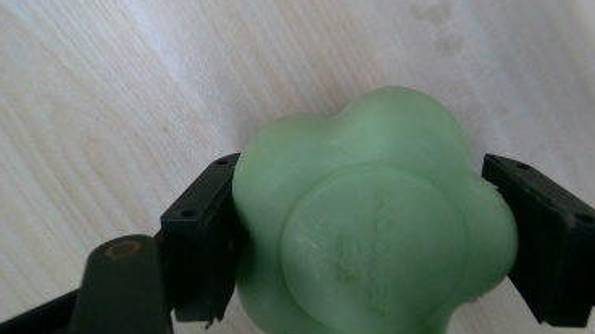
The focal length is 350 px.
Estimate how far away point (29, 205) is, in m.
0.117
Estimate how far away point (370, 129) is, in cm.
6.8
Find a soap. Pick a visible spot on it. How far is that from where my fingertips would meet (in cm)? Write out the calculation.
Where the fingertips would meet: at (359, 168), depth ≈ 11.2 cm
Soap: at (381, 225), depth ≈ 6.5 cm
Forward = object depth - fingertip depth = 6.5 - 11.2 = -4.7 cm
Right of the fingertips ≈ 0.0 cm
Down from the fingertips ≈ 0.8 cm
Distance = √(forward² + right² + down²) = √((-4.7)² + 0.0² + 0.8²) = 4.8 cm
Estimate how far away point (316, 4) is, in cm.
10.7
